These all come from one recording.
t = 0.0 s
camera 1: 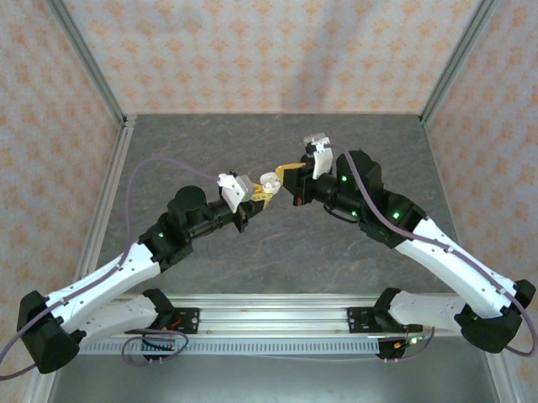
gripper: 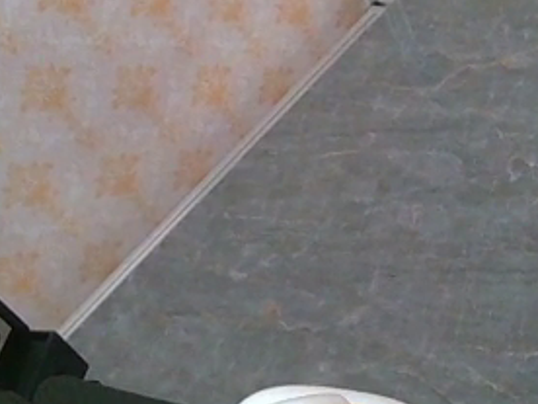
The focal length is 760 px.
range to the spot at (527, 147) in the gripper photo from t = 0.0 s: 61.7 cm
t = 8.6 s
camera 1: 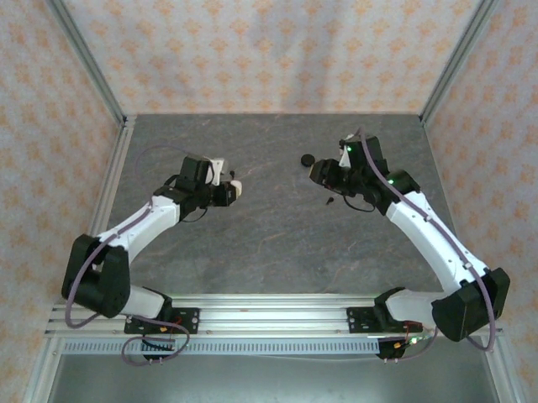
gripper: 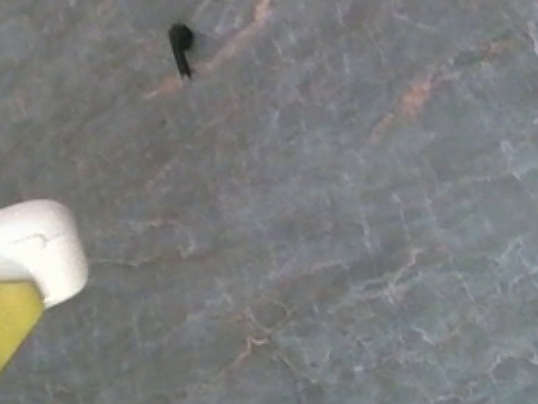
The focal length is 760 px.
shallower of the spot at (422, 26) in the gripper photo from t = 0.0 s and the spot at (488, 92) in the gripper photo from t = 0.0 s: the spot at (488, 92) in the gripper photo from t = 0.0 s
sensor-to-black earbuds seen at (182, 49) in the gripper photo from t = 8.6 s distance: 45.0 cm
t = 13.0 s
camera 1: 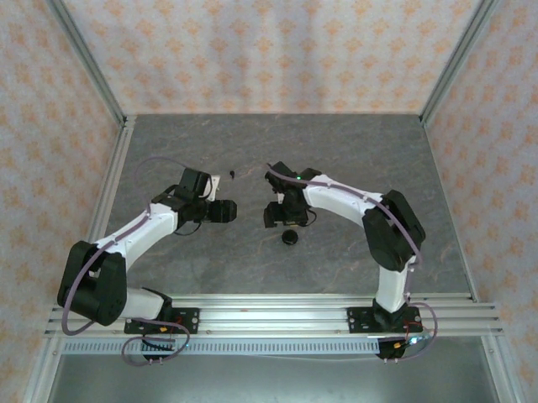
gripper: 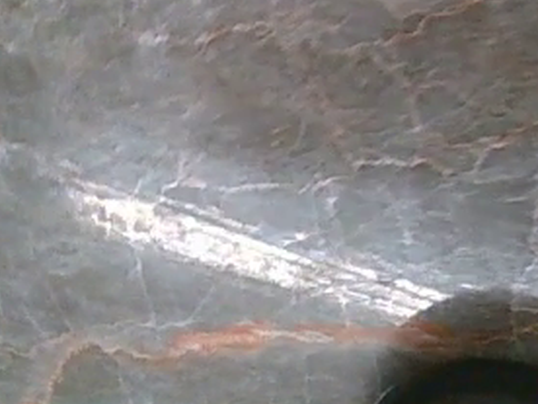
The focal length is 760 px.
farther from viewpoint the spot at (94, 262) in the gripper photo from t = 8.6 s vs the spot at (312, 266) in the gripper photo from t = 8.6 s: the spot at (94, 262) in the gripper photo from t = 8.6 s
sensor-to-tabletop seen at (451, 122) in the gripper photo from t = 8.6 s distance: 34.2 cm
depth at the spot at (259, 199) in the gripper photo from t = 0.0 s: 72.7 cm
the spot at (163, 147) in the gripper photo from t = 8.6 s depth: 45.9 cm
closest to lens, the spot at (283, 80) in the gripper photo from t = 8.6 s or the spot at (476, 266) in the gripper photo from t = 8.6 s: the spot at (476, 266) in the gripper photo from t = 8.6 s
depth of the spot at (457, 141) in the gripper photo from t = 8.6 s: 34.0 cm
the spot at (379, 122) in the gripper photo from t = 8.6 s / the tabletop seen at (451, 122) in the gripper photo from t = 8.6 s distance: 3.8 cm
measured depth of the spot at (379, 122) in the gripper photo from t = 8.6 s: 36.7 cm
